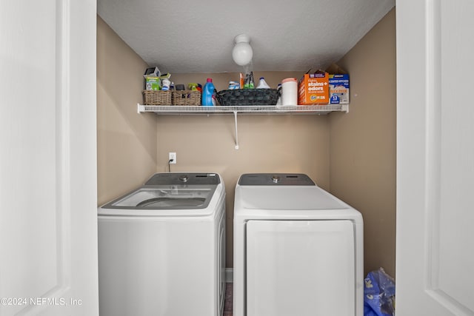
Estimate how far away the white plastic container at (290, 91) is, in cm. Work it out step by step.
Endpoints: (289, 77), (289, 105)
Actual span ≈ 27.2 cm
Span in pixels = 105 − 77 = 28 px
Focal length ≈ 210 px
Distance = focal length × actual span ÷ span in pixels = 210 × 27.2 ÷ 28 = 204.0 cm
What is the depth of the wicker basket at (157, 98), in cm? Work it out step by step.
Endpoints: (142, 97), (171, 98)
Actual span ≈ 28.3 cm
Span in pixels = √((171 − 142)² + (98 − 97)²) = 29 px
Distance = focal length × actual span ÷ span in pixels = 210 × 28.3 ÷ 29 = 204.9 cm
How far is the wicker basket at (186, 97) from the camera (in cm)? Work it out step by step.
Endpoints: (171, 97), (201, 98)
Actual span ≈ 29.5 cm
Span in pixels = √((201 − 171)² + (98 − 97)²) = 30 px
Distance = focal length × actual span ÷ span in pixels = 210 × 29.5 ÷ 30 = 206.5 cm
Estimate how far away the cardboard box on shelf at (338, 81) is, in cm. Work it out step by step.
Endpoints: (336, 64), (338, 104)
Actual span ≈ 38.6 cm
Span in pixels = √((338 − 336)² + (104 − 64)²) = 40 px
Distance = focal length × actual span ÷ span in pixels = 210 × 38.6 ÷ 40 = 202.7 cm
